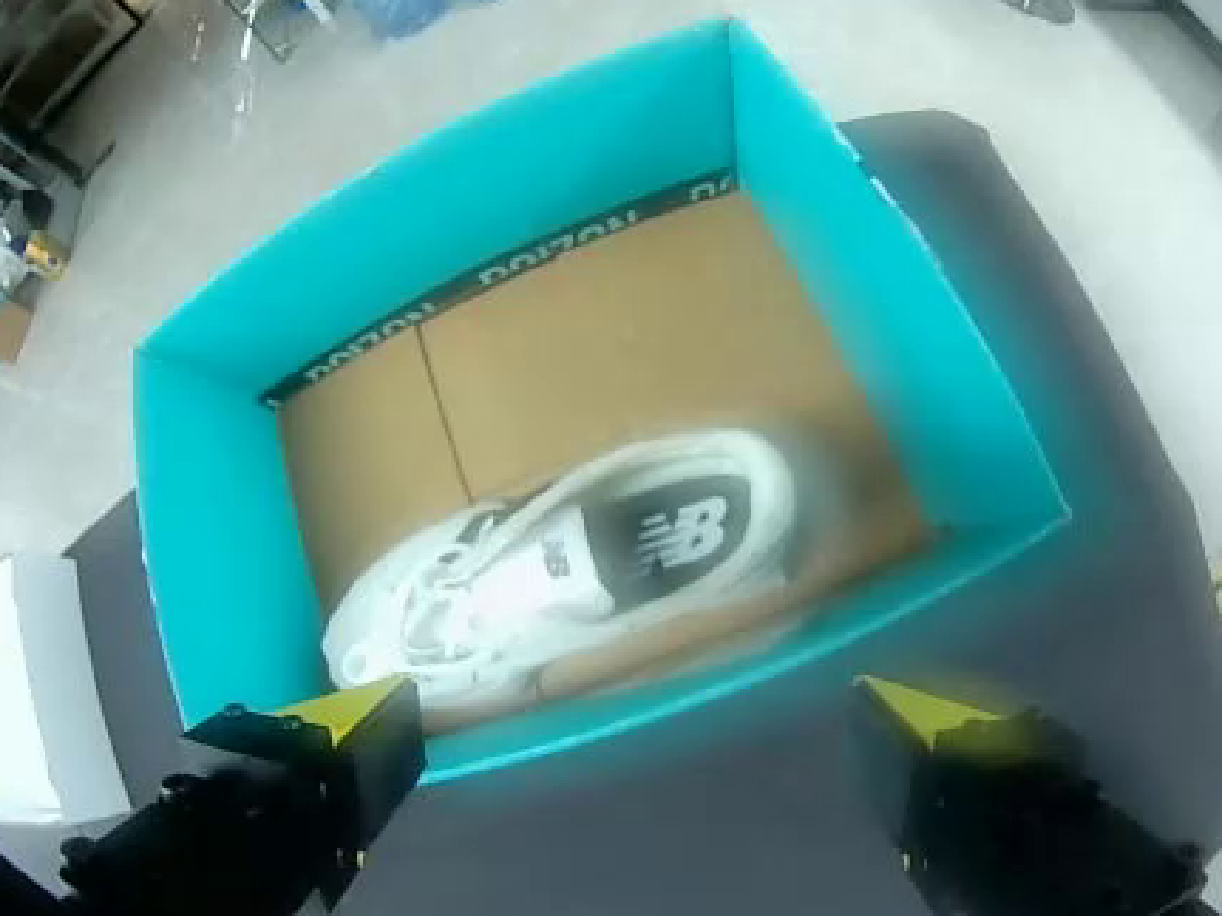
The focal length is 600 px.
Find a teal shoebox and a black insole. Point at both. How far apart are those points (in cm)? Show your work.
Teal shoebox: pixel (690, 114), depth ≈ 30.0 cm
Black insole: pixel (656, 540), depth ≈ 27.9 cm
Gap in the image plane ≈ 23.8 cm
Depth gap = 30.0 - 27.9 = 2.1 cm
Total distance = √(gap in the image plane² + depth gap²) = √(23.8² + 2.1²) = 23.9 cm
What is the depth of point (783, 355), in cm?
35.6
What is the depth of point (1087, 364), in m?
0.327
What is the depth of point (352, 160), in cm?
146.3
